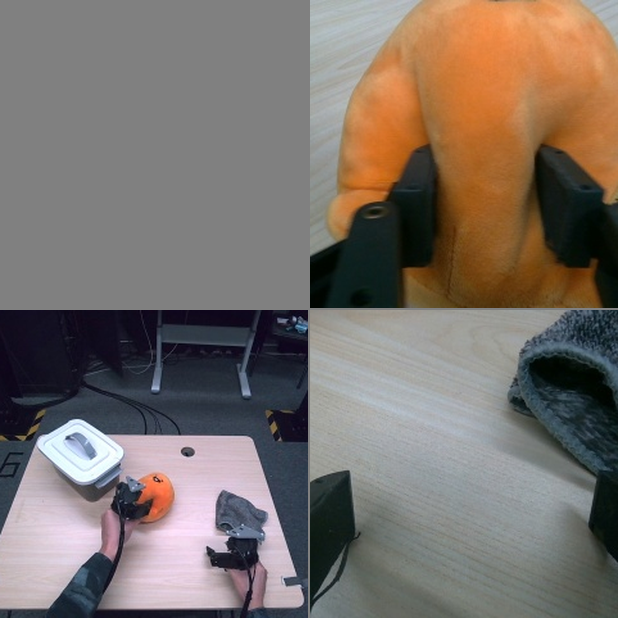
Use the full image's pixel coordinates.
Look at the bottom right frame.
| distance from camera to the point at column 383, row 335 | 153 millimetres |
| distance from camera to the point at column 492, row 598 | 92 millimetres |
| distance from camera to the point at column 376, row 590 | 91 millimetres |
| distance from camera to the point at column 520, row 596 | 92 millimetres |
